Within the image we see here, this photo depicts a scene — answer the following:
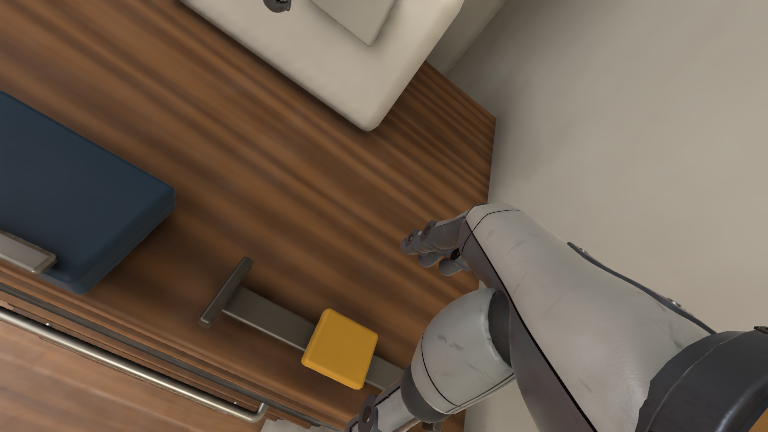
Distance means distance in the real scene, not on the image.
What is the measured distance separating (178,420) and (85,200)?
1.026 metres

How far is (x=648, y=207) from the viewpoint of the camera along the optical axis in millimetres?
282

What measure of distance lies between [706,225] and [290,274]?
0.357m

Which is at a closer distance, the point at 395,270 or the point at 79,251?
the point at 79,251

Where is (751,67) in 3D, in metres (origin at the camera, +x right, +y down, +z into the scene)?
(0.333, -0.134, 0.272)

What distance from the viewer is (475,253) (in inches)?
4.56

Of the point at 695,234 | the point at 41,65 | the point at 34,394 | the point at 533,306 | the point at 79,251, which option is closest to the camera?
the point at 533,306

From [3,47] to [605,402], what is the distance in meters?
0.476

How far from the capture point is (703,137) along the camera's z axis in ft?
0.899

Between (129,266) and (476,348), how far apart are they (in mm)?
278

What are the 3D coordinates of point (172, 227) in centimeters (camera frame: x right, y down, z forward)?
(-19.1, 1.0, 27.1)

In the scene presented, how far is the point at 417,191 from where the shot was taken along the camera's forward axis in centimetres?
46.2

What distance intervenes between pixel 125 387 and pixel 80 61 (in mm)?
988

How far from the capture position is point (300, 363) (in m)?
0.272

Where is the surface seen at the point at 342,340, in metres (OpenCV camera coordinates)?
(-0.037, 0.110, 0.266)

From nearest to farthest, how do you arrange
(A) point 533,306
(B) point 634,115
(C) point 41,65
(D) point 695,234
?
(A) point 533,306, (D) point 695,234, (C) point 41,65, (B) point 634,115

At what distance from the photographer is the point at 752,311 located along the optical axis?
0.188 meters

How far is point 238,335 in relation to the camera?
25.8 cm

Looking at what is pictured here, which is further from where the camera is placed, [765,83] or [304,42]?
[304,42]

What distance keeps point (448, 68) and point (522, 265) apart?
6.393 feet

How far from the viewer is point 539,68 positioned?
0.677 meters

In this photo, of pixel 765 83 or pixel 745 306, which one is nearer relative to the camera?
pixel 745 306

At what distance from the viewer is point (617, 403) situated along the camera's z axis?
0.185 ft
